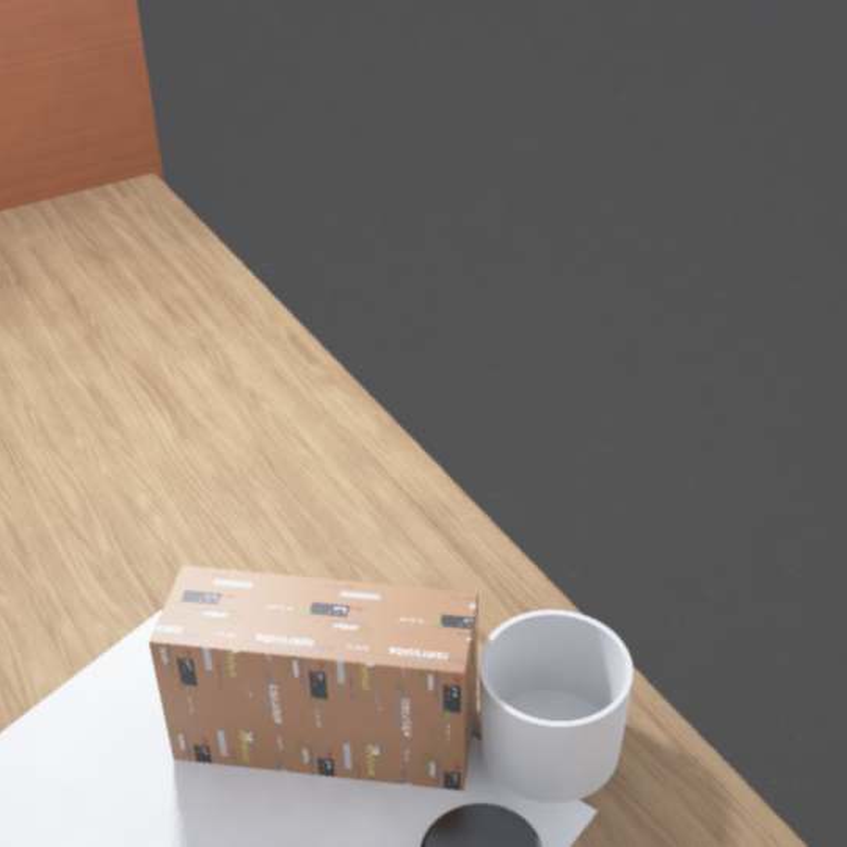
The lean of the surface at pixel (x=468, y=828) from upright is 90°.
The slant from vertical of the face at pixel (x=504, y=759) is 3°.
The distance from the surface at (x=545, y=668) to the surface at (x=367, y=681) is 7 inches.
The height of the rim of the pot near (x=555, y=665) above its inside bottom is 3 inches.
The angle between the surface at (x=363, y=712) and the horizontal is 90°.
